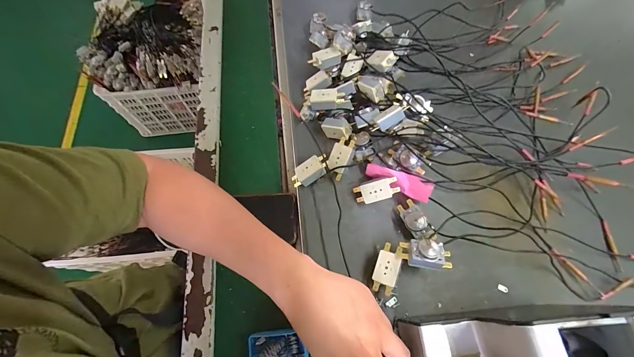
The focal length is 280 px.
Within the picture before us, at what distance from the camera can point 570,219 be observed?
390 millimetres

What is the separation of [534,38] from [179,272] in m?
0.78

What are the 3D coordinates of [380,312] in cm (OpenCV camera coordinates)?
(6.4, 13.5, 27.7)

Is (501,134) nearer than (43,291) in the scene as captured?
No

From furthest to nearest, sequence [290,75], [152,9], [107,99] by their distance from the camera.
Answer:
1. [107,99]
2. [152,9]
3. [290,75]

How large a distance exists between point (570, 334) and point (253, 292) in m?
0.35

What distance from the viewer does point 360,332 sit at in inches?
9.54

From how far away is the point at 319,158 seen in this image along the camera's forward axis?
0.39 meters

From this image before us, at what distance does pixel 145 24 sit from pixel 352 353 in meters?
1.06

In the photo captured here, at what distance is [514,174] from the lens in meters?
0.40

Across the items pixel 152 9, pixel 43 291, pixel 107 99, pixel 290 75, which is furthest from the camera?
pixel 107 99

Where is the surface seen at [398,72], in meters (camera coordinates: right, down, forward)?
(0.134, -0.176, 0.455)

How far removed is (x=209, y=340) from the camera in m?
0.35

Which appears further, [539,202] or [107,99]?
[107,99]

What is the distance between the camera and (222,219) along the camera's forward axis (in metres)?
0.30

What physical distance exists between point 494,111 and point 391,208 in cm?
24.7

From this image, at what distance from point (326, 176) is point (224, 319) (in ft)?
0.78

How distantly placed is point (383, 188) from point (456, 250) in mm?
130

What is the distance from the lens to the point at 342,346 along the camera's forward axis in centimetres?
23.9

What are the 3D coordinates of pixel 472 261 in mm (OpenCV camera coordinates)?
(208, 111, 368)

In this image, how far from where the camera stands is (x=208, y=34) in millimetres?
555

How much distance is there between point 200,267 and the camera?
38.7 centimetres

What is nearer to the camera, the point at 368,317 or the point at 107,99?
the point at 368,317
